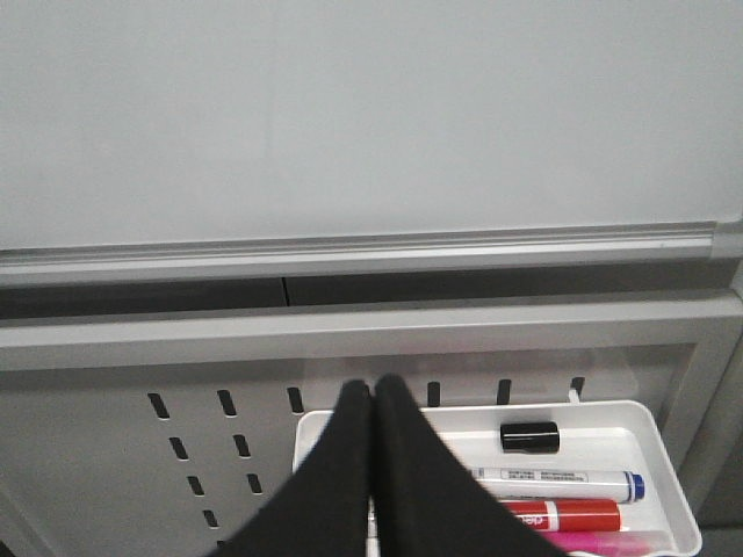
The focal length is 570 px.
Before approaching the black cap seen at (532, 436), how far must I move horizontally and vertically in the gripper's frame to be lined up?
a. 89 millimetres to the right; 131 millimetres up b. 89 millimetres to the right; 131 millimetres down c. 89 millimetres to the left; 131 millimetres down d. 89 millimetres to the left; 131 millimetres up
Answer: b.
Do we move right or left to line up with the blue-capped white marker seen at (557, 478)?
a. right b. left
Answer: a.
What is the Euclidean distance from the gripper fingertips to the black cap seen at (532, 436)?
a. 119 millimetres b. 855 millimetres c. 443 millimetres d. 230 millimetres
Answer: d.
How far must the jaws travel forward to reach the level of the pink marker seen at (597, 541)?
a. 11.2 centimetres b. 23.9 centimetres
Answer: a.
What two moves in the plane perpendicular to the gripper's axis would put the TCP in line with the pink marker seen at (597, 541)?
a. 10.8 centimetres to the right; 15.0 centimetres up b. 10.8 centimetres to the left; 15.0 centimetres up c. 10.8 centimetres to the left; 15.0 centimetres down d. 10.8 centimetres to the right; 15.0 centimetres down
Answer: d.
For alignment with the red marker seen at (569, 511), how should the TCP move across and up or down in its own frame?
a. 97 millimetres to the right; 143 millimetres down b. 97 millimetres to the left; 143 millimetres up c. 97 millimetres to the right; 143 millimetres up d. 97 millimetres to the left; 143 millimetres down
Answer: a.
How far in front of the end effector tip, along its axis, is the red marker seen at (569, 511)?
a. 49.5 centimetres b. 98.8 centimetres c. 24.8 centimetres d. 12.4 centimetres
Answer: d.
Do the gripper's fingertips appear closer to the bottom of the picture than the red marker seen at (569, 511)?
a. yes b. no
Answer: b.
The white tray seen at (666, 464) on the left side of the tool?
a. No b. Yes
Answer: a.
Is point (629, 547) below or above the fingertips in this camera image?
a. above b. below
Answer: b.
